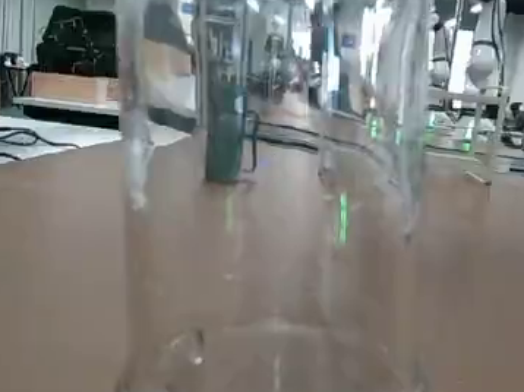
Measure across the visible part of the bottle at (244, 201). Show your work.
True span ≈ 4.5 cm
Endpoints: (129, 201), (419, 201)
Span in the image = 419 − 129 = 290 px
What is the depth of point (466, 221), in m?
0.68
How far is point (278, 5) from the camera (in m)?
0.08
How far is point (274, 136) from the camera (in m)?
0.08
